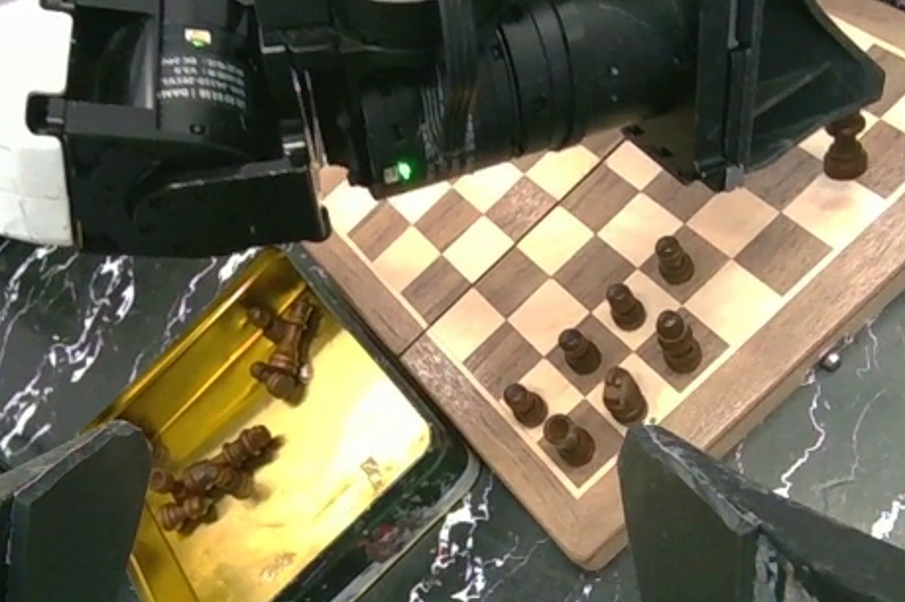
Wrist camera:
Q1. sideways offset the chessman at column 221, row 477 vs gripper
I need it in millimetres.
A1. Left by 100 mm.

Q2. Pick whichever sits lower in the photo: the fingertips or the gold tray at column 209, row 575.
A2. The gold tray at column 209, row 575.

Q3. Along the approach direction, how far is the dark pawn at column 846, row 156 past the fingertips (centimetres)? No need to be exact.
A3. 22 cm.

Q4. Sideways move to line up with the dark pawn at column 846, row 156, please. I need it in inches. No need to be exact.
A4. Right by 8 in.

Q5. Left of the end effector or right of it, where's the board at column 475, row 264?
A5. Right.

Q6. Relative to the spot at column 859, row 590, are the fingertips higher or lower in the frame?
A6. Higher.

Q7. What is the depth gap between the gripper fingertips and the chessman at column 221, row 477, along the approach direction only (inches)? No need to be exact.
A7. 6 in.

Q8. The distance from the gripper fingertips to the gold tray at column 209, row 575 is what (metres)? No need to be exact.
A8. 0.35 m.

